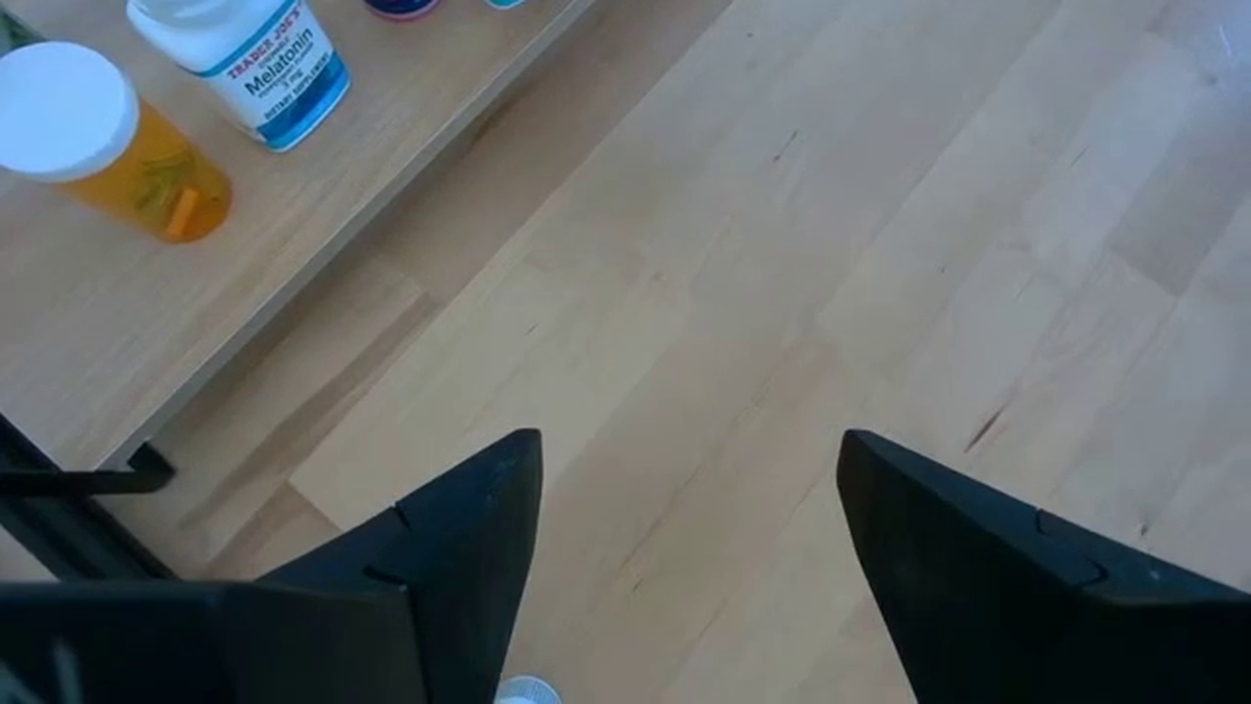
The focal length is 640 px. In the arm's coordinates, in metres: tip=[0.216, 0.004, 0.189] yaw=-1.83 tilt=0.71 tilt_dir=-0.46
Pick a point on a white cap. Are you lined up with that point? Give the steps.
White cap: pixel (98, 145)
Spot straight below the gripper: (585, 538)
Error right in the image ≈ -0.162 m
Error up in the image ≈ 0.106 m
Image right, in the arm's axes = (cos(yaw), sin(yaw)) = (cos(-1.83), sin(-1.83)) = (-0.256, -0.967)
Image up, in the arm's axes = (-sin(yaw), cos(yaw)) = (0.967, -0.256)
Move = error right × image right + error up × image up = -0.162 × (-0.256, -0.967) + 0.106 × (0.967, -0.256) = (0.144, 0.130) m
Target = tip + move = (0.216, 0.004) + (0.144, 0.130) = (0.360, 0.134) m
Length of the move = √(0.144² + 0.130²) = 0.194 m
Lined up (within 0.02 m)? 0.194 ≥ 0.02, so no
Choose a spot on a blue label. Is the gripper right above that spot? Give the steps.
Blue label: pixel (255, 71)
Spot straight below the gripper: (585, 538)
Error right in the image ≈ -0.130 m
Error up in the image ≈ 0.150 m
Image right, in the arm's axes = (cos(yaw), sin(yaw)) = (cos(-1.83), sin(-1.83)) = (-0.256, -0.967)
Image up, in the arm's axes = (-sin(yaw), cos(yaw)) = (0.967, -0.256)
Move = error right × image right + error up × image up = -0.130 × (-0.256, -0.967) + 0.150 × (0.967, -0.256) = (0.178, 0.087) m
Target = tip + move = (0.216, 0.004) + (0.178, 0.087) = (0.394, 0.091) m
Length of the move = √(0.178² + 0.087²) = 0.198 m
Lined up (within 0.02 m)? 0.198 ≥ 0.02, so no
